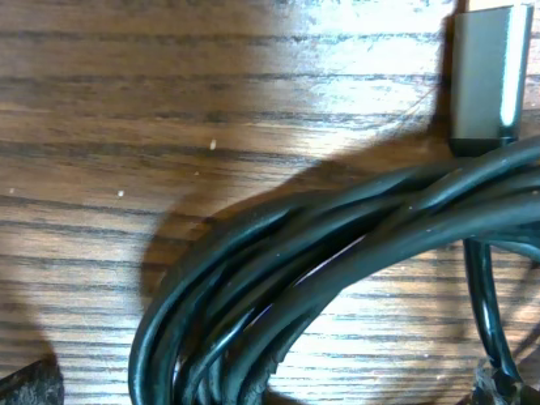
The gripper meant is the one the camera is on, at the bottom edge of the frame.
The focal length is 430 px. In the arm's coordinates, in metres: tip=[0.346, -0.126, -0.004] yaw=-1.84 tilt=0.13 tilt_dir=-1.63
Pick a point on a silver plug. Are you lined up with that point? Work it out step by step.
Silver plug: pixel (489, 72)
Spot straight below the gripper: (266, 386)
Error right in the image ≈ 0.036 m
Error up in the image ≈ 0.066 m
Image right, in the arm's axes = (cos(yaw), sin(yaw)) = (cos(-1.84), sin(-1.84)) = (-0.266, -0.964)
Image up, in the arm's axes = (-sin(yaw), cos(yaw)) = (0.964, -0.266)
Move = error right × image right + error up × image up = 0.036 × (-0.266, -0.964) + 0.066 × (0.964, -0.266) = (0.054, -0.052) m
Target = tip + move = (0.346, -0.126) + (0.054, -0.052) = (0.400, -0.178) m
Length of the move = √(0.054² + (-0.052)²) = 0.075 m
Lined up (within 0.02 m)? 0.075 ≥ 0.02, so no
